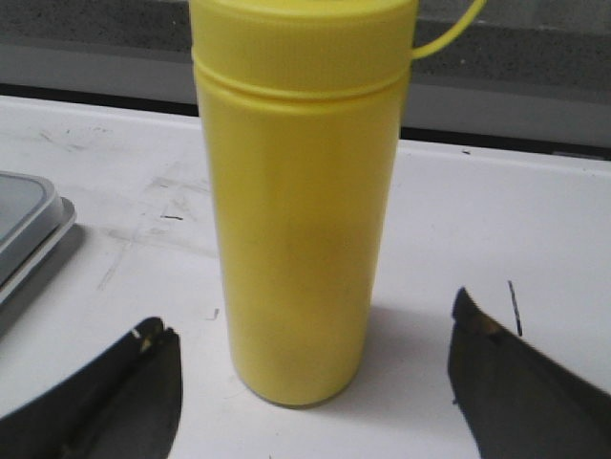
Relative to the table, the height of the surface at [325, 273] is 0.08 m.
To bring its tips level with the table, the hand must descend 0.09 m.
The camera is 0.19 m above the table.
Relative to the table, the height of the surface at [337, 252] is 0.09 m.
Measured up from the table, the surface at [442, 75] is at 0.06 m.
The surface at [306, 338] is 0.05 m above the table.
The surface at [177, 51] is 0.06 m above the table.
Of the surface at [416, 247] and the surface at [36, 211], the surface at [36, 211] is higher.
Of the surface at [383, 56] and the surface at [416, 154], the surface at [383, 56] is higher.
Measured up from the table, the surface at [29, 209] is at 0.04 m.
